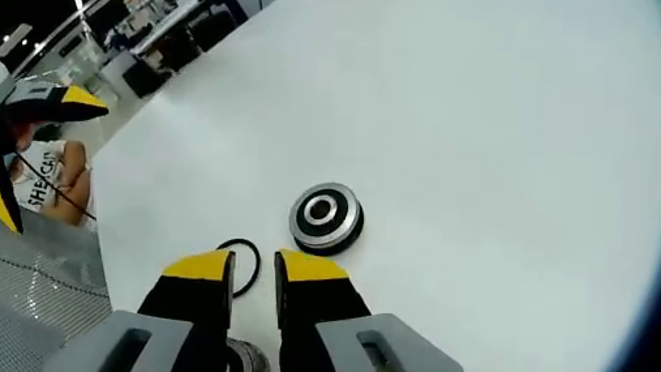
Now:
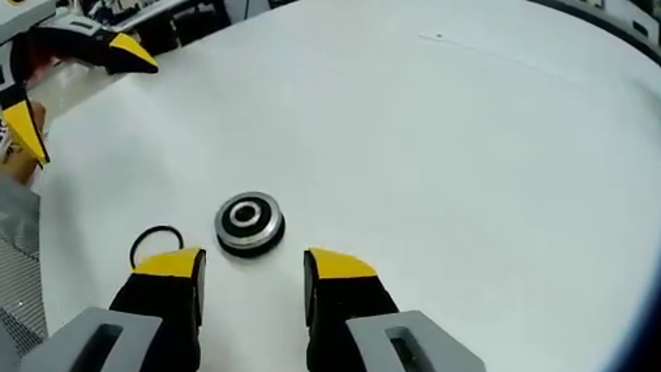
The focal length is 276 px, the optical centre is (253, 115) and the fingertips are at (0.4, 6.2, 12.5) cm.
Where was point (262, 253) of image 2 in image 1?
[345, 247]
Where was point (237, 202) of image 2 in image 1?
[309, 199]
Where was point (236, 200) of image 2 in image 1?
[307, 196]
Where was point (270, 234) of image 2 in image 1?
[350, 226]
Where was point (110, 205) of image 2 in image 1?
[172, 228]
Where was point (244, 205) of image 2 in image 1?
[317, 201]
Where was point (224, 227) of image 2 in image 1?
[301, 228]
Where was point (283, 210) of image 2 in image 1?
[358, 198]
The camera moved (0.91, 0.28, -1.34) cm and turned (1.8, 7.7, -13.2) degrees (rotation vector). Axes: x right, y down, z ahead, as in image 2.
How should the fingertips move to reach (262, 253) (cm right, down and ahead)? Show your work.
Match in image 1: (345, 247)
Lens distortion: too large to triangulate
Estimated depth ≈ 15.1 cm
Right of the camera ≈ 0.5 cm
Down from the camera ≈ 8.2 cm
From the fingertips = (right, down, depth) - fingertips = (0.5, 8.2, 15.1) - (0.4, 6.2, 12.5) = (0.1, 2.0, 2.6) cm
Between the fingers? no
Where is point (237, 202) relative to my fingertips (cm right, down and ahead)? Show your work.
Match in image 1: (309, 199)
Lens distortion: too large to triangulate
Estimated depth ≈ 17.2 cm
Right of the camera ≈ -1.0 cm
Down from the camera ≈ 5.6 cm
From the fingertips = (right, down, depth) - fingertips = (-1.0, 5.6, 17.2) - (0.4, 6.2, 12.5) = (-1.4, -0.6, 4.7) cm
Between the fingers? no
